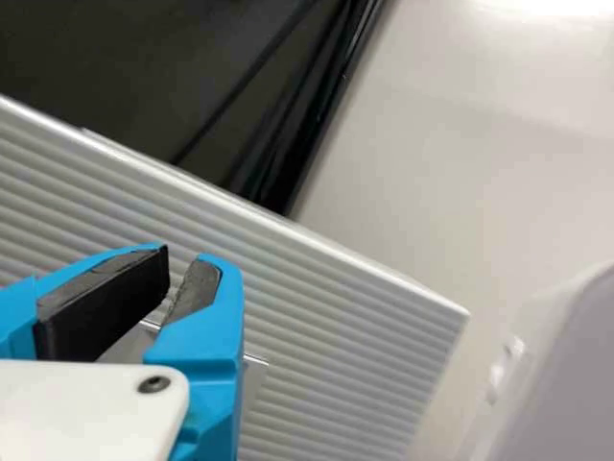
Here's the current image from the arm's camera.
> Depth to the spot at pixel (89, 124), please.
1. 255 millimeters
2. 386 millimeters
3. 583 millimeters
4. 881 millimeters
3.
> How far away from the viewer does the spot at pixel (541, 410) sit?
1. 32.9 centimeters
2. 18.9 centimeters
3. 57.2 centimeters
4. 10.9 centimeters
2.
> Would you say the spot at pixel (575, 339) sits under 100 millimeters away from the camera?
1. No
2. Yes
1.
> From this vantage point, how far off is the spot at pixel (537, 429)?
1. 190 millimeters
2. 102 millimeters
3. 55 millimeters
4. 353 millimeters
1.
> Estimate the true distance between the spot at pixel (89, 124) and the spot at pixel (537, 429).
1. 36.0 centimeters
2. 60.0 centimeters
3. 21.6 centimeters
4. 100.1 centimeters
2.
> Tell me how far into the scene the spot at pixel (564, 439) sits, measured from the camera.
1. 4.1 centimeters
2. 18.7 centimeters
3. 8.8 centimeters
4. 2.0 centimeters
2.
